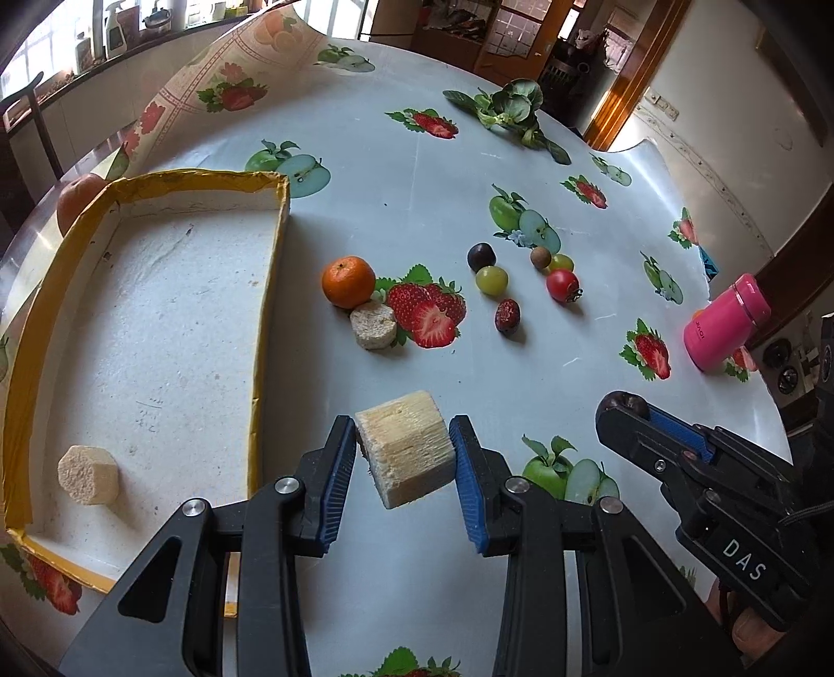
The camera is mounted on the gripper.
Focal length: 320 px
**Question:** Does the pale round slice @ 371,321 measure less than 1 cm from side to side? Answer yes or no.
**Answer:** no

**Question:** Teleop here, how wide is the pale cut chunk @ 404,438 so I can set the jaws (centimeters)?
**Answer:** 2.8 cm, roughly.

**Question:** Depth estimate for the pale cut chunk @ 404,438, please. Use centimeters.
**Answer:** 10.4 cm or so.

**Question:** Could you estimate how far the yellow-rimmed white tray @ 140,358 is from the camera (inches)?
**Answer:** Maybe 6.4 in.

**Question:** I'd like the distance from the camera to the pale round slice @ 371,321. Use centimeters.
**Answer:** Looks like 20.2 cm.

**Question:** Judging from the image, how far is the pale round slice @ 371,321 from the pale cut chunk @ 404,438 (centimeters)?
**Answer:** I get 11.0 cm.

